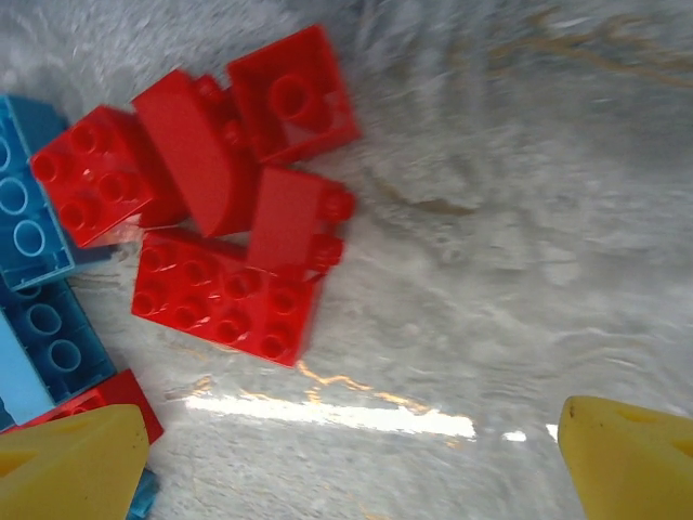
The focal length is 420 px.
Between pixel (2, 368) and pixel (191, 486), the object deeper in the scene is pixel (191, 486).
In this image, the depth of pixel (322, 217) is roughly 13 centimetres.
The camera depth at pixel (88, 73) is 16 centimetres.
Looking through the camera, pixel (68, 251) is about 15 centimetres away.
The camera depth at pixel (62, 154) is 13 centimetres.
Looking through the camera, pixel (305, 258) is about 12 centimetres away.
